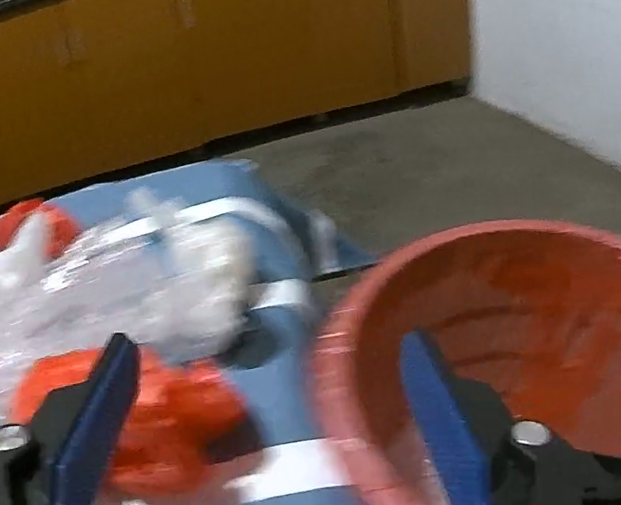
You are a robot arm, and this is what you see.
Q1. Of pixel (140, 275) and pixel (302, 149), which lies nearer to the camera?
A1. pixel (140, 275)

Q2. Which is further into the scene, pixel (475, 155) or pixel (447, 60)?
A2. pixel (447, 60)

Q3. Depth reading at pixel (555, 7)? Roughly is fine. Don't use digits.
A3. one hundred thirty-three centimetres

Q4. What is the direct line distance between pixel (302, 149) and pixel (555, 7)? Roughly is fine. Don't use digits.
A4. one hundred five centimetres

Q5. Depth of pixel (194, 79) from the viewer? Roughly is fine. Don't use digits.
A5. one hundred fifty-seven centimetres

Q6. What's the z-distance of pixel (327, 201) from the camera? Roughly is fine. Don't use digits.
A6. one hundred forty-three centimetres

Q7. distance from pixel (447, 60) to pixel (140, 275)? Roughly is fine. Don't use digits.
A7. one hundred eighty-nine centimetres

